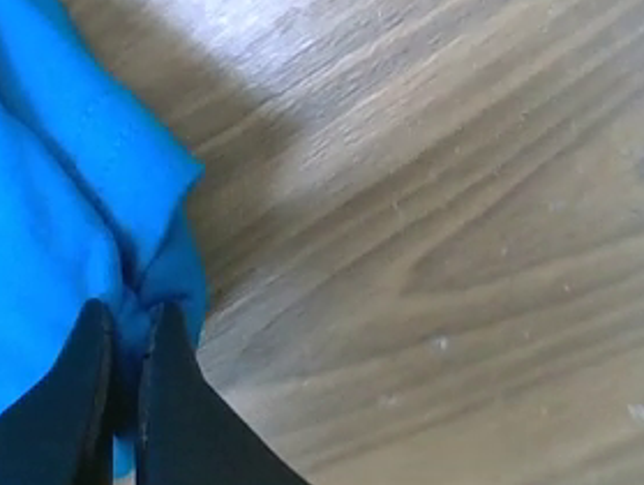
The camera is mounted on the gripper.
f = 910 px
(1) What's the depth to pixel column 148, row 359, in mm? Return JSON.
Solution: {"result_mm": 114}
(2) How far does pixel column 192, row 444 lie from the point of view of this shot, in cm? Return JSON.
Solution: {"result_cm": 8.7}
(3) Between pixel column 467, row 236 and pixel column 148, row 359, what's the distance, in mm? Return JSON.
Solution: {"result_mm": 76}
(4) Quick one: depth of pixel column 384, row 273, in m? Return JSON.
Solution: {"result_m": 0.175}
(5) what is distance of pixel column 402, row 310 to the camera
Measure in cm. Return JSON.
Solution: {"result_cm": 17.7}
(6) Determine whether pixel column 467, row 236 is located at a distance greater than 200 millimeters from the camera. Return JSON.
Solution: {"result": false}
